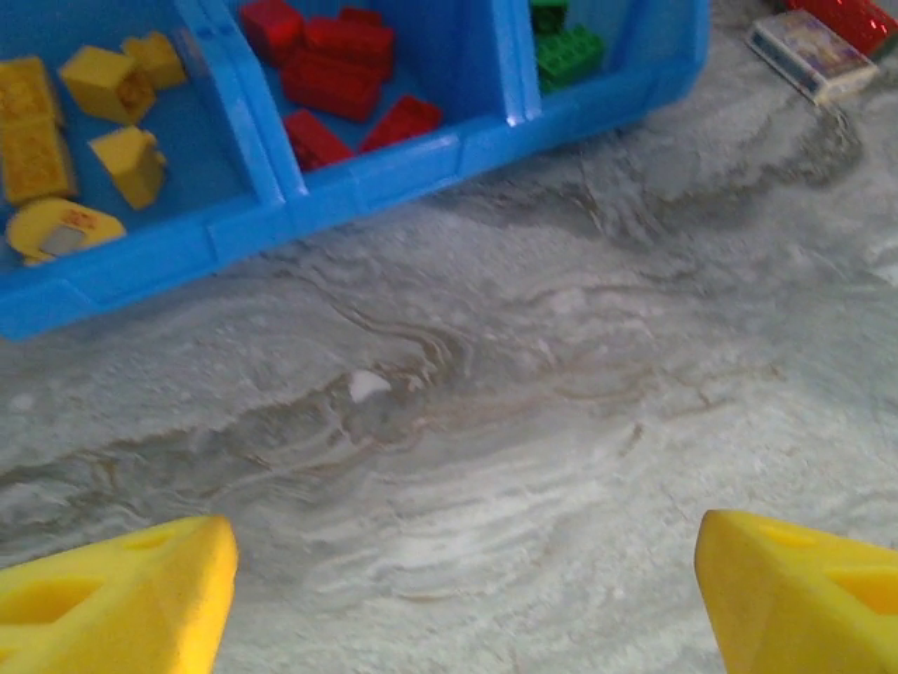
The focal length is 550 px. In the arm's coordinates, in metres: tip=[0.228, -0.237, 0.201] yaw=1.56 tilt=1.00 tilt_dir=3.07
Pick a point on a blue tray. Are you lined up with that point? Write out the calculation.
Blue tray: at (194, 235)
Spot straight below the gripper: (427, 624)
Gap right in the image ≈ -0.127 m
Gap up in the image ≈ 0.172 m
Image right, in the arm's axes = (cos(yaw), sin(yaw)) = (cos(1.56), sin(1.56)) = (0.011, 1.000)
Image up, in the arm's axes = (-sin(yaw), cos(yaw)) = (-1.000, 0.011)
Move = gap right × image right + gap up × image up = -0.127 × (0.011, 1.000) + 0.172 × (-1.000, 0.011) = (-0.173, -0.125) m
New position = tip + move = (0.228, -0.237) + (-0.173, -0.125) = (0.055, -0.362) m
Distance to move = √((-0.173)² + (-0.125)²) = 0.213 m
Lined up (within 0.02 m)? 0.213 ≥ 0.02, so no
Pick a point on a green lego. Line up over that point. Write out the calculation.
Green lego: at (568, 55)
Spot straight below the gripper: (427, 624)
Gap right in the image ≈ 0.095 m
Gap up in the image ≈ 0.385 m
Image right, in the arm's axes = (cos(yaw), sin(yaw)) = (cos(1.56), sin(1.56)) = (0.011, 1.000)
Image up, in the arm's axes = (-sin(yaw), cos(yaw)) = (-1.000, 0.011)
Move = gap right × image right + gap up × image up = 0.095 × (0.011, 1.000) + 0.385 × (-1.000, 0.011) = (-0.384, 0.099) m
New position = tip + move = (0.228, -0.237) + (-0.384, 0.099) = (-0.156, -0.138) m
Distance to move = √((-0.384)² + 0.099²) = 0.397 m
Lined up already (within 0.02 m)? 0.397 ≥ 0.02, so no
